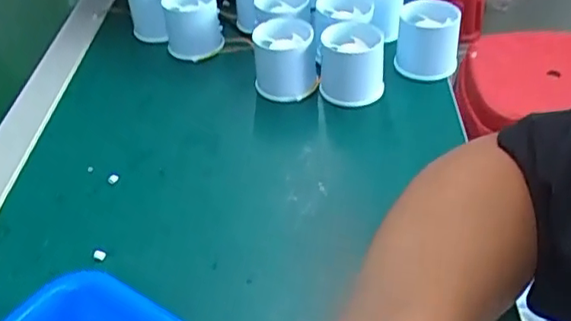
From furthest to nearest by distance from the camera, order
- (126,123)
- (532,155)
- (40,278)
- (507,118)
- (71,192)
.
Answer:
1. (507,118)
2. (126,123)
3. (71,192)
4. (40,278)
5. (532,155)

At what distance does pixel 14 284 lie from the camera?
382 mm

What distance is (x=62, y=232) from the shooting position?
41.8 cm

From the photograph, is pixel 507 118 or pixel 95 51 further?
pixel 507 118

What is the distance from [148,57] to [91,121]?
0.119 meters

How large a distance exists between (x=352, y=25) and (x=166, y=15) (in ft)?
0.590

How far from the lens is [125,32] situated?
628mm

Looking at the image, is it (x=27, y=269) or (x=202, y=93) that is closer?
(x=27, y=269)

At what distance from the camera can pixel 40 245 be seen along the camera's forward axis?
412 millimetres

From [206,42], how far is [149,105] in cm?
9.7

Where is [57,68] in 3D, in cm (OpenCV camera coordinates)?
(-22.0, -8.9, 57.5)

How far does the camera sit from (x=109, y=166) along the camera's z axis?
0.462 m

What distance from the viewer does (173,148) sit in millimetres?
466

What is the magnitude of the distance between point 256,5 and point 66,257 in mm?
303

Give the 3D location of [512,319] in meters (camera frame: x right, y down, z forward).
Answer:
(0.113, 0.079, 0.297)

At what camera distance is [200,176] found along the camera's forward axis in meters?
0.431

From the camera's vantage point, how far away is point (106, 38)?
62.0 cm

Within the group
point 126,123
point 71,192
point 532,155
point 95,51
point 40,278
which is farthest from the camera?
point 95,51

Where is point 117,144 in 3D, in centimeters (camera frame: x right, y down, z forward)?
(-13.7, -1.3, 48.6)

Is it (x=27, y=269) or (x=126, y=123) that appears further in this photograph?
(x=126, y=123)

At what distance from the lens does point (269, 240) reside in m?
0.391

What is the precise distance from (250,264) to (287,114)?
0.164 meters

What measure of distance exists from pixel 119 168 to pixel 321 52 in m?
0.193
